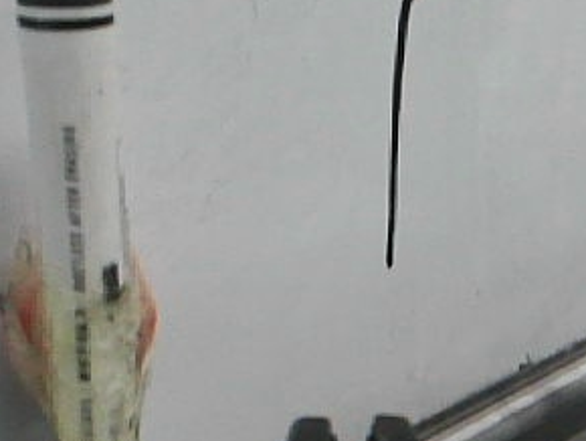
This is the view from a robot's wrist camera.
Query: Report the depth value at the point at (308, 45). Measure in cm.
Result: approx. 21.9 centimetres
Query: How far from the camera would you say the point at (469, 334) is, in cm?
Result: approx. 28.6 centimetres
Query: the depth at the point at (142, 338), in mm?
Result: approx. 199 millimetres
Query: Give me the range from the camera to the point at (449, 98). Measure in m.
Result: approx. 0.252 metres
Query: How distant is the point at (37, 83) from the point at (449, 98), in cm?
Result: approx. 12.0 centimetres
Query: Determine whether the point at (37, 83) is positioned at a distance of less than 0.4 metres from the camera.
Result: yes
